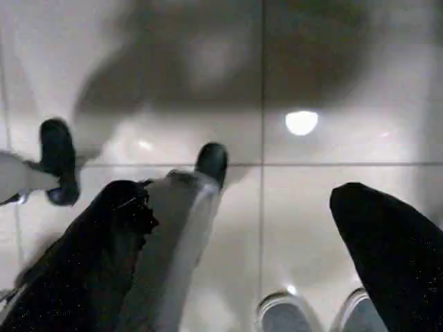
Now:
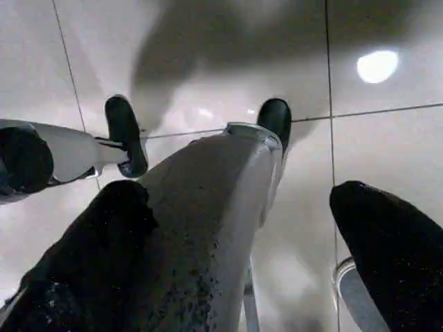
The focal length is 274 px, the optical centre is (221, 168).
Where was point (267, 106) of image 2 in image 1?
[207, 150]
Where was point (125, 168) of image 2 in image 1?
[55, 195]
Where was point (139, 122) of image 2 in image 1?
[76, 149]
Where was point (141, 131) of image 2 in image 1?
[77, 158]
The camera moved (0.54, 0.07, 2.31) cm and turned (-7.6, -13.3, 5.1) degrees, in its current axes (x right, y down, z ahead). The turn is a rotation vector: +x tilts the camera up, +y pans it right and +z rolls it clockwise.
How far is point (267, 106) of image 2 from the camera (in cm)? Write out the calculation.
Match in image 1: (207, 150)
Lens distortion: small
Corrected for the turn = (207, 150) rotated by (7.6, 13.3, -5.1) degrees = (268, 111)
Parallax in y = 111 − 106 = 5 px, too small to triangulate
Estimated depth ≈ 46.5 cm
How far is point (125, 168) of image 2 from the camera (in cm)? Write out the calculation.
Match in image 1: (55, 195)
Lens distortion: small
Corrected for the turn = (55, 195) rotated by (7.6, 13.3, -5.1) degrees = (134, 168)
Parallax in x = 134 − 125 = 9 px, too small to triangulate
Estimated depth ≈ 56.4 cm
